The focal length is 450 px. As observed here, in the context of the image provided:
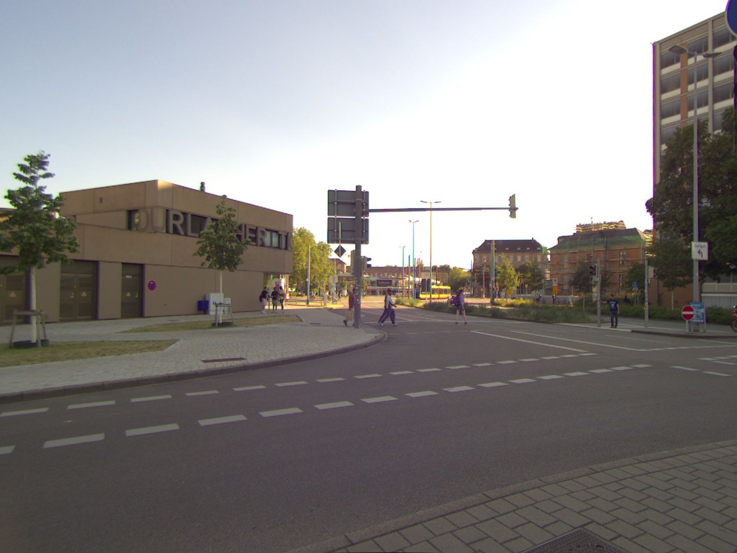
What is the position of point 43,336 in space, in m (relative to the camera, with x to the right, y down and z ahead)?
(-10.39, 1.83, 14.93)

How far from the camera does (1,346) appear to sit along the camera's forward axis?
13.5m

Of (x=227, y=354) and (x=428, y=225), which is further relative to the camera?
(x=428, y=225)

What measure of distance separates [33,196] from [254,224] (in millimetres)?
19708

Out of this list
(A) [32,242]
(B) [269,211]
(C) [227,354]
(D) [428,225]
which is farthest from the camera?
(D) [428,225]

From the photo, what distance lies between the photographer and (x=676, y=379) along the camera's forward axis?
7241 millimetres

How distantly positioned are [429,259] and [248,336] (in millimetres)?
63744

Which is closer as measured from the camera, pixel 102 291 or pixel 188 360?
pixel 188 360

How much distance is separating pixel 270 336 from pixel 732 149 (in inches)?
512

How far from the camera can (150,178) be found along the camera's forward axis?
26323 mm

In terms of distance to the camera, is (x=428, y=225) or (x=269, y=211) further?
(x=428, y=225)

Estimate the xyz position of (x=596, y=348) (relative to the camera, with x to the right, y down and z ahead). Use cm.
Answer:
(591, 180, 1153)

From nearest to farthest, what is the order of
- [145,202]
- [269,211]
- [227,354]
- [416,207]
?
1. [227,354]
2. [416,207]
3. [145,202]
4. [269,211]

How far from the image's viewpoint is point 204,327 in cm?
1801

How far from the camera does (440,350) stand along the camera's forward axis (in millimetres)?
11287

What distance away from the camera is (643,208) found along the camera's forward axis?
4160 cm

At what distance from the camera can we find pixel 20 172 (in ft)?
46.9

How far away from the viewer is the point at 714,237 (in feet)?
109

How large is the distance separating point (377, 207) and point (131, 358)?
43.1ft

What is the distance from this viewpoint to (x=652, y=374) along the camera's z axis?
25.8 feet

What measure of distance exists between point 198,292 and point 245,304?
4.41 meters

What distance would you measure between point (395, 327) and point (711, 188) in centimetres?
3544

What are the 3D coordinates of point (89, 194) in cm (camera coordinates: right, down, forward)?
(-1715, -485, 2868)
